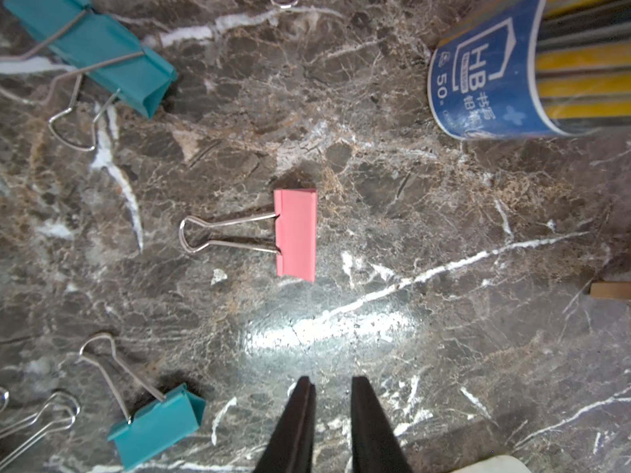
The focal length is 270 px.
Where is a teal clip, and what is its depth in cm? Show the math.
Pixel: (168, 419)
Edges: (106, 332), (170, 445)
Apparent span = √((170 − 106)² + (445 − 332)²) = 130 px
Physical span ≈ 7.8 cm
Depth = focal length × physical span ÷ apparent span = 270 × 7.8 ÷ 130 = 16.2 cm
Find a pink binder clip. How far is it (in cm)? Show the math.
Pixel: (292, 250)
Edges: (178, 232), (315, 235)
Apparent span = √((315 − 178)² + (235 − 232)²) = 137 px
Physical span ≈ 7.9 cm
Depth = focal length × physical span ÷ apparent span = 270 × 7.9 ÷ 137 = 15.6 cm
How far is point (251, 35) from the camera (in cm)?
13.8
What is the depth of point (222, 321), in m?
0.17
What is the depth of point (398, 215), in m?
0.19
